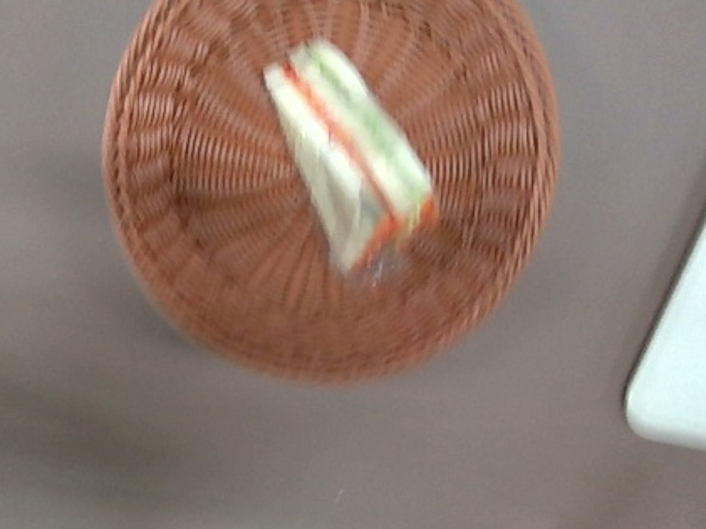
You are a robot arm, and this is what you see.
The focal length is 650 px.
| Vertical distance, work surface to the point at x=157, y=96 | 2.7 cm |
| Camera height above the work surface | 48.6 cm |
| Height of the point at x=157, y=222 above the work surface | 2.9 cm |
